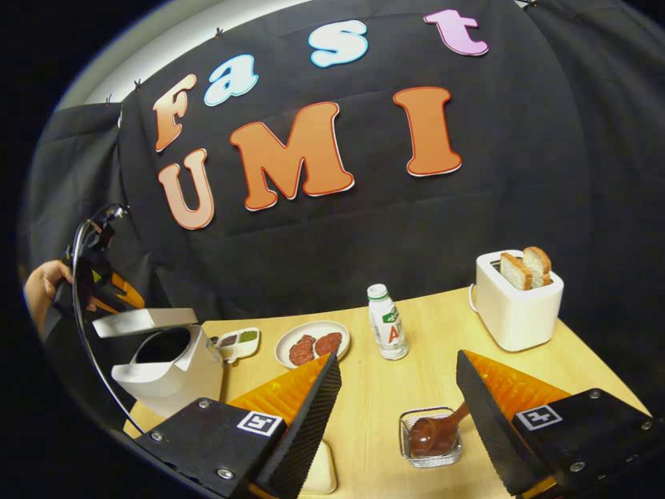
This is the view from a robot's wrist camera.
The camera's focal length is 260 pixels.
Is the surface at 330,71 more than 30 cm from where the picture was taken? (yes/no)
yes

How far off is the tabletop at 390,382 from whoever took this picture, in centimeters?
40.5

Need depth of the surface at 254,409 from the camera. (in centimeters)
8.6

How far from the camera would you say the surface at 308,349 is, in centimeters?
55.6

